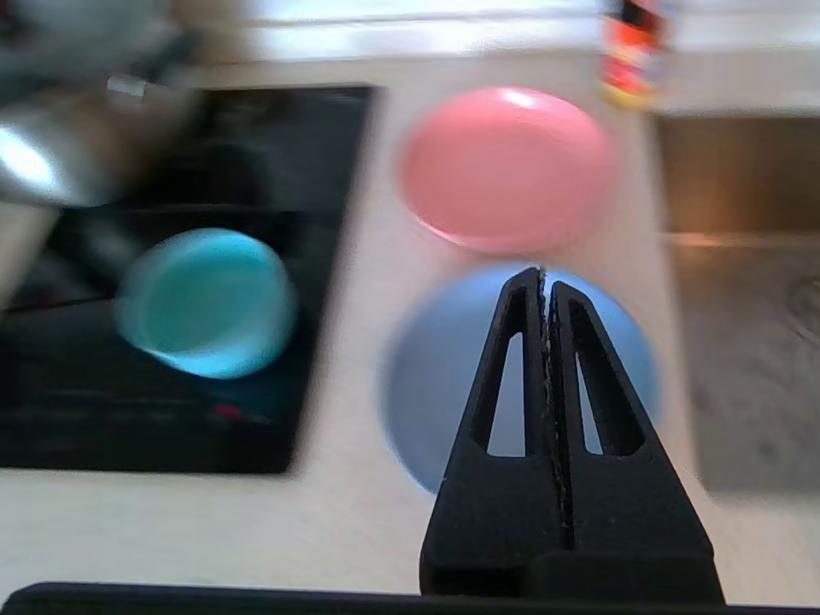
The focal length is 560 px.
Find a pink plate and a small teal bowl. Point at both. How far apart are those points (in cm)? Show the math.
Pink plate: at (509, 152), depth ≈ 56.6 cm
Small teal bowl: at (206, 297), depth ≈ 47.4 cm
Gap in the image plane ≈ 30.3 cm
Depth gap = 56.6 − 47.4 = 9.2 cm
Straight-line distance = √(gap in the image plane² + depth gap²) = √(30.3² + 9.2²) = 31.7 cm
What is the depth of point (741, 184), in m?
0.579
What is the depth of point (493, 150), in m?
0.569
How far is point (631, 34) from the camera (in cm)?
53.5
